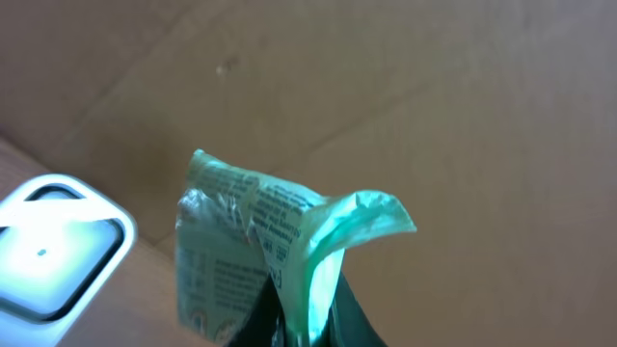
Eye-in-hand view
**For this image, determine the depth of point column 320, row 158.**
Roughly 29.0 centimetres from the viewpoint.

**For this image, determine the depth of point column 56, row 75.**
Roughly 27.3 centimetres from the viewpoint.

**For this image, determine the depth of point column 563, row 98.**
Roughly 23.3 centimetres from the viewpoint.

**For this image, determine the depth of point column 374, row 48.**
Roughly 22.9 centimetres from the viewpoint.

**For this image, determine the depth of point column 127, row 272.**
Roughly 33.0 centimetres from the viewpoint.

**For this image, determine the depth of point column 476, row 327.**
Roughly 41.6 centimetres from the viewpoint.

